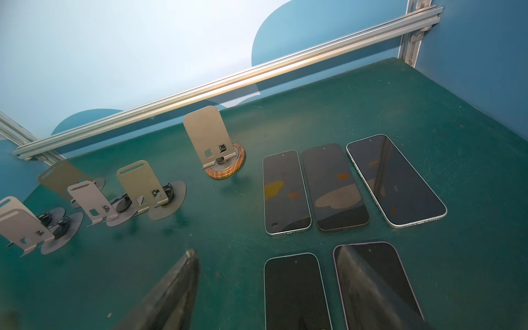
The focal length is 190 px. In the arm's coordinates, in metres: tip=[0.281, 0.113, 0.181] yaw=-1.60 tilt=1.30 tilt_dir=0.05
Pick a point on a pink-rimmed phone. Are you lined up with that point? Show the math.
Pink-rimmed phone: pixel (377, 285)
Spot straight below the gripper: (307, 313)
Gap right in the image: about 0.046 m
Gap up in the image: about -0.018 m (measured in the arm's xy plane; from this camera angle, the point appears above the landing spot)
Image right, in the arm's axes = (cos(yaw), sin(yaw)) = (cos(-1.60), sin(-1.60)) = (-0.029, -1.000)
Image up, in the arm's axes = (-sin(yaw), cos(yaw)) = (1.000, -0.029)
Move = gap right * image right + gap up * image up = 0.046 * (-0.029, -1.000) + (-0.018) * (1.000, -0.029) = (-0.019, -0.045) m
New position = tip + move = (0.281, 0.113) + (-0.019, -0.045) = (0.262, 0.068) m
Distance to move = sqrt((-0.019)^2 + (-0.045)^2) = 0.049 m
Lined up (within 0.02 m)? 0.049 >= 0.02, so no
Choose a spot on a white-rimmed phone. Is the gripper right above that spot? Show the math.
White-rimmed phone: pixel (294, 291)
Spot straight below the gripper: (307, 313)
Gap right in the image: about -0.012 m
Gap up in the image: about 0.019 m
Image right, in the arm's axes = (cos(yaw), sin(yaw)) = (cos(-1.60), sin(-1.60)) = (-0.029, -1.000)
Image up, in the arm's axes = (-sin(yaw), cos(yaw)) = (1.000, -0.029)
Move = gap right * image right + gap up * image up = -0.012 * (-0.029, -1.000) + 0.019 * (1.000, -0.029) = (0.019, 0.011) m
New position = tip + move = (0.281, 0.113) + (0.019, 0.011) = (0.300, 0.124) m
Distance to move = sqrt(0.019^2 + 0.011^2) = 0.022 m
Lined up (within 0.02 m)? 0.022 >= 0.02, so no
